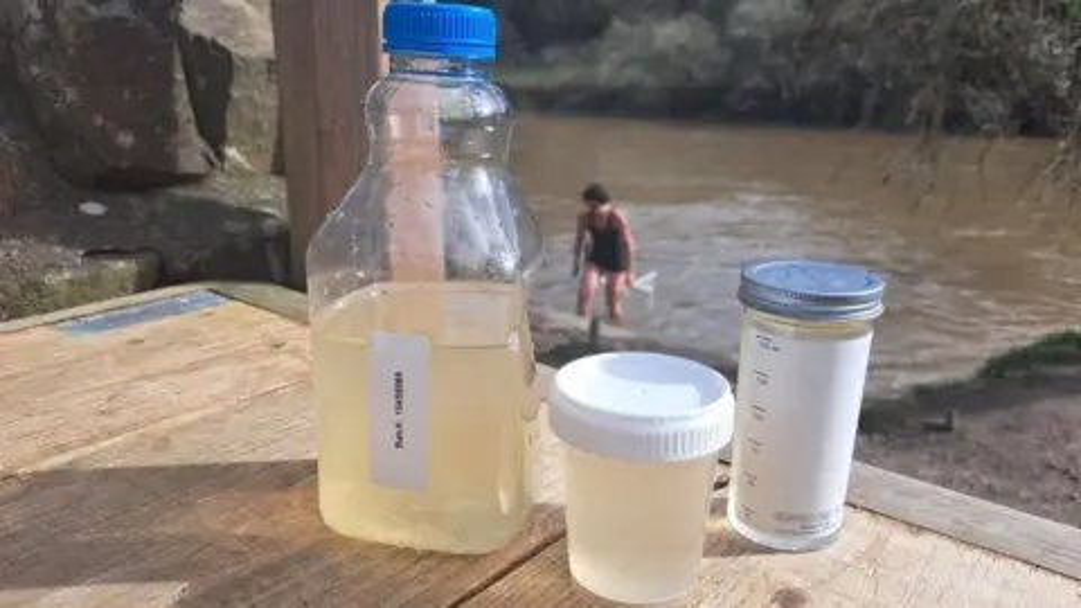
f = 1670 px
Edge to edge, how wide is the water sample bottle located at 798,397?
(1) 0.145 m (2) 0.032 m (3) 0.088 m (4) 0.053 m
(4) 0.053 m
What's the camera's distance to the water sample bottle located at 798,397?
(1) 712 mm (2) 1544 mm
(1) 712 mm
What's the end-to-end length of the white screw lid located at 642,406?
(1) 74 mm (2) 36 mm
(1) 74 mm
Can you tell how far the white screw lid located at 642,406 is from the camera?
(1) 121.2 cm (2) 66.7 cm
(2) 66.7 cm
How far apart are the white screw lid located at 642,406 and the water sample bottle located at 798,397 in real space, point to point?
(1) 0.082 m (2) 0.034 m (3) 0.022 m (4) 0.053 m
(1) 0.082 m
